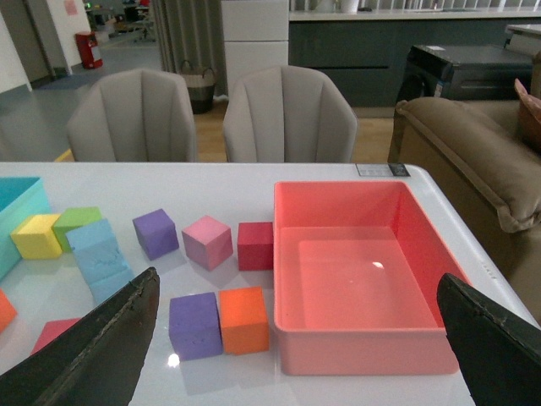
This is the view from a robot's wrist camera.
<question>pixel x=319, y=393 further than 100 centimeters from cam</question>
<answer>no</answer>
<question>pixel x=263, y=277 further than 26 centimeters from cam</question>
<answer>yes</answer>
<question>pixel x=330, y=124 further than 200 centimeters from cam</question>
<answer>no</answer>
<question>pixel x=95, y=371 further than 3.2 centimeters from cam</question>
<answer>yes</answer>
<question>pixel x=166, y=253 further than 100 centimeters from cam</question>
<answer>no</answer>
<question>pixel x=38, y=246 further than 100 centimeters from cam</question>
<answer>no</answer>
